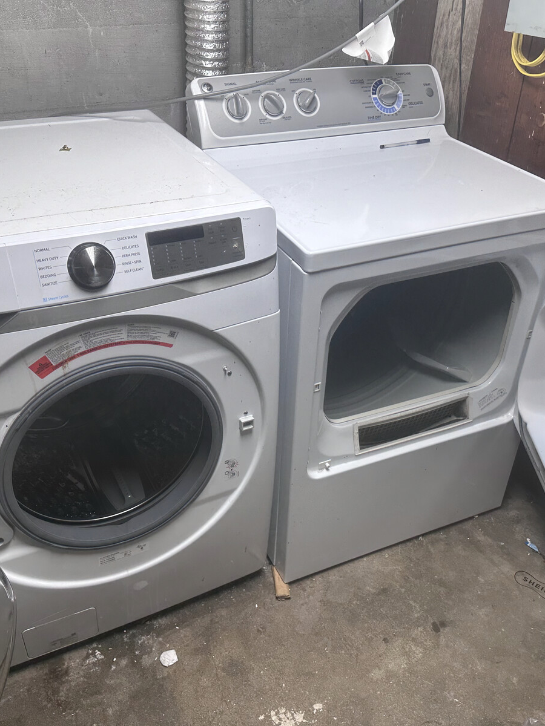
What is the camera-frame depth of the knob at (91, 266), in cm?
106.2
